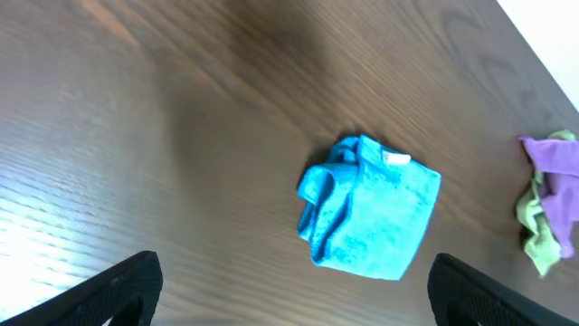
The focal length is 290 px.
In the camera's view, which direction should the gripper travel to get farther from the white tag at pixel (393, 158), right or left? Answer: left
Nudging the white tag at pixel (393, 158) so it sits further from the image's vertical centre line means moving it which way, left or right? Answer: right
